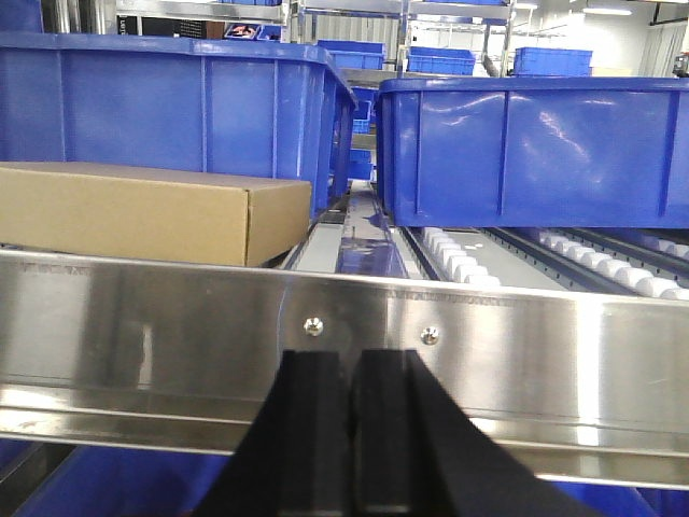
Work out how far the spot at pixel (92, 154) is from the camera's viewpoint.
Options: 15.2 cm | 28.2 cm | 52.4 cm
52.4 cm
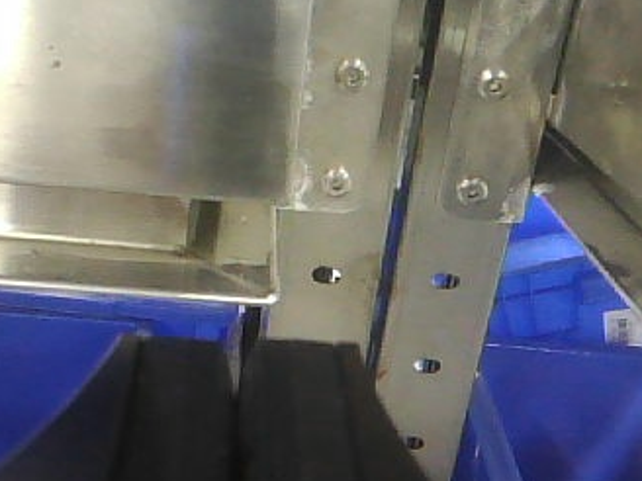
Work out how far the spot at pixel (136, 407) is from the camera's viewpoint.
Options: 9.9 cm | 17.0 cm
9.9 cm
